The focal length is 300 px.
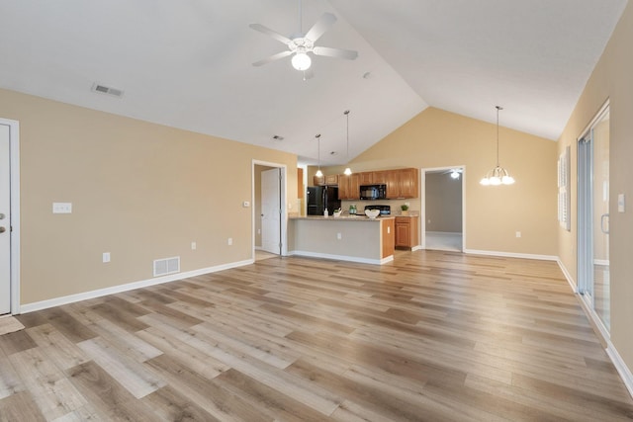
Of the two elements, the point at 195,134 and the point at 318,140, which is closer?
the point at 195,134

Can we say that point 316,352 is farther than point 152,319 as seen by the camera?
No

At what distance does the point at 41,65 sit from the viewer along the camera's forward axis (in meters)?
3.07

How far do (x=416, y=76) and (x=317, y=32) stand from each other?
323 centimetres

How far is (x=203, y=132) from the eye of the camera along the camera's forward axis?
16.8 ft

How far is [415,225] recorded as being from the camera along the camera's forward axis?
7.75 m

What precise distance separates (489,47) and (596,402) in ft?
10.2

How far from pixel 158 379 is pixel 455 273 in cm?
459

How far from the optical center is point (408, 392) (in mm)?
1857

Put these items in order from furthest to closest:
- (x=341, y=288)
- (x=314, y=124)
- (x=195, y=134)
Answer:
(x=314, y=124)
(x=195, y=134)
(x=341, y=288)

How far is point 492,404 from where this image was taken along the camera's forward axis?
5.70 ft

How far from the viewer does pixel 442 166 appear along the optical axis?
7.34 m

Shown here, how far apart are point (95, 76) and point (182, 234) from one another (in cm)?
246

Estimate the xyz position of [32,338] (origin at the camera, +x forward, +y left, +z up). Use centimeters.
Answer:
(268, 257, -115)

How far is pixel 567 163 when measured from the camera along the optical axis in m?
4.36

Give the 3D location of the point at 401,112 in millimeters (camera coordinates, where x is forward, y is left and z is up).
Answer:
(7125, -2028, 2371)

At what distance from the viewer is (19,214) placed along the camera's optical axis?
3.29 metres

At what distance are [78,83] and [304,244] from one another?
4.94m

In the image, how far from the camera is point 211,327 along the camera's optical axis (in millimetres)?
2877

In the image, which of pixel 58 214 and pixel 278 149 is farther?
pixel 278 149

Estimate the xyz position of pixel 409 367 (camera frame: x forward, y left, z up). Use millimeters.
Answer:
(2152, -677, -1132)

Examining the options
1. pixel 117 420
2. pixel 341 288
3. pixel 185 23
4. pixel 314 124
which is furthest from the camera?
pixel 314 124

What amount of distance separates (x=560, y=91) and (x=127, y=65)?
5032 millimetres
